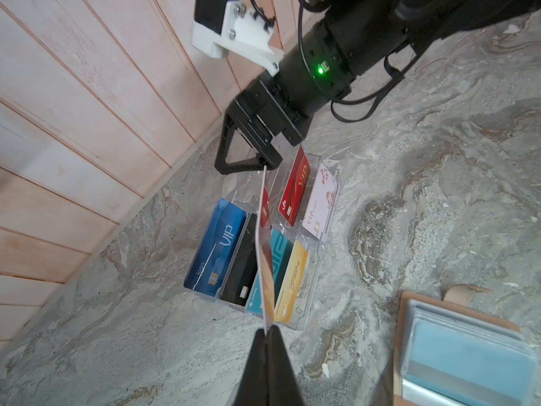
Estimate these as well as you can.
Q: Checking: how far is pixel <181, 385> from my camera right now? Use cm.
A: Around 28.2 centimetres.
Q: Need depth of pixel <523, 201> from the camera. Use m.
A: Around 0.276 metres.
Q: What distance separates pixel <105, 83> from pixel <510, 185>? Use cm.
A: Around 54.8 centimetres.
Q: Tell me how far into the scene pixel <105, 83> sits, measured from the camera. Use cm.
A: Around 32.2 centimetres.
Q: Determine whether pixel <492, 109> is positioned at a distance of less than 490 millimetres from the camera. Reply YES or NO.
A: YES.
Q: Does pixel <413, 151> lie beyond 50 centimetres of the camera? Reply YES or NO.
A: NO.
